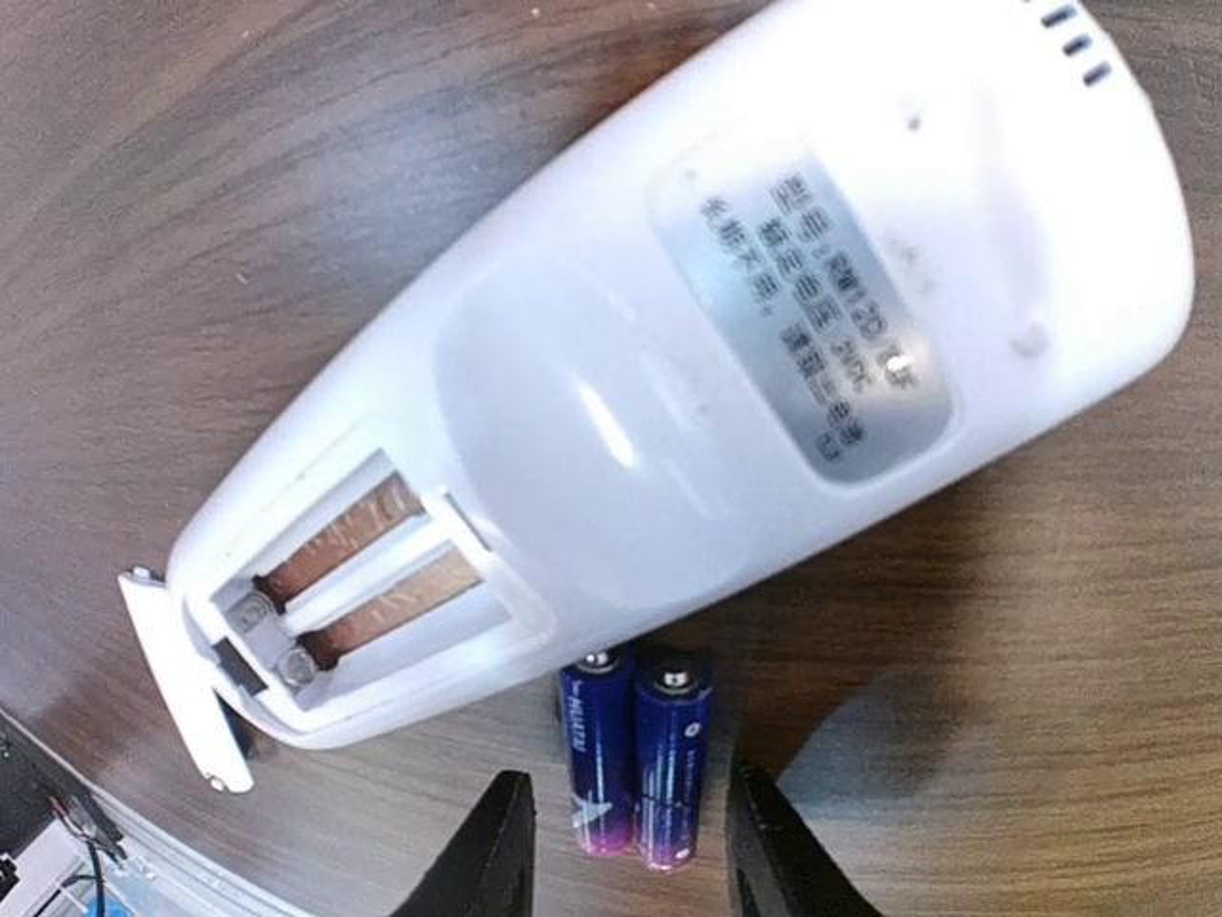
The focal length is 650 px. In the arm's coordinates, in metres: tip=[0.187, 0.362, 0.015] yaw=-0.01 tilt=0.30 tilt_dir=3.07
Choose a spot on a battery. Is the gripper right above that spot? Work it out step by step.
Battery: pixel (596, 686)
Going straight down, the gripper lands at: (630, 801)
Error right in the picture ≈ -0.003 m
Error up in the picture ≈ 0.028 m
Picture right, in the arm's axes = (cos(yaw), sin(yaw)) = (cos(-0.01), sin(-0.01)) = (1.000, -0.010)
Picture up, in the arm's axes = (-sin(yaw), cos(yaw)) = (0.010, 1.000)
Move = error right × picture right + error up × picture up = -0.003 × (1.000, -0.010) + 0.028 × (0.010, 1.000) = (-0.003, 0.028) m
New position = tip + move = (0.187, 0.362) + (-0.003, 0.028) = (0.184, 0.390) m
Distance to move = √((-0.003)² + 0.028²) = 0.028 m
Lined up (within 0.02 m)? 0.028 ≥ 0.02, so no
